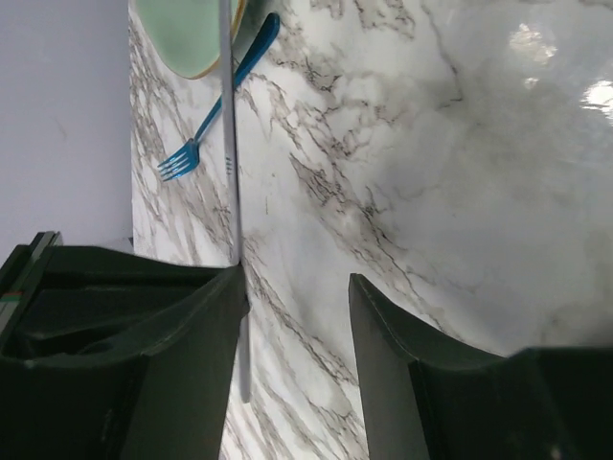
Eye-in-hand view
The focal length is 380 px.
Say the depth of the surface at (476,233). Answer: 14.1 cm
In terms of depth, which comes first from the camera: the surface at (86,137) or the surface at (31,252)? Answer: the surface at (31,252)
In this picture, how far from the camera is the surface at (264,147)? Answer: 24.2 cm
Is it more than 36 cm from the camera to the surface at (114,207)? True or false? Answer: true
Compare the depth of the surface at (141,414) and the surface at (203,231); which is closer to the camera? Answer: the surface at (141,414)
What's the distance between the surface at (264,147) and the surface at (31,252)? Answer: 13.8 cm
